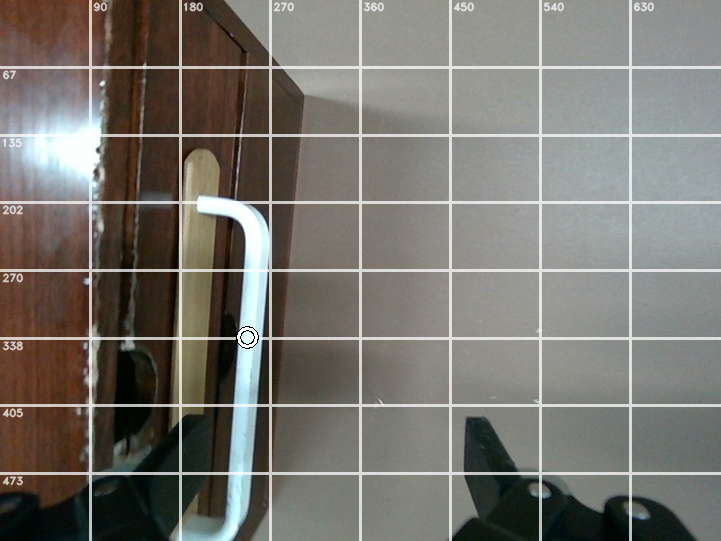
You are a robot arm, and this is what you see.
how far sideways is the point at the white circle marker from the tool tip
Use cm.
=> left: 4.1 cm
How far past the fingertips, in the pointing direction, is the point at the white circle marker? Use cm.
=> roughly 3.0 cm
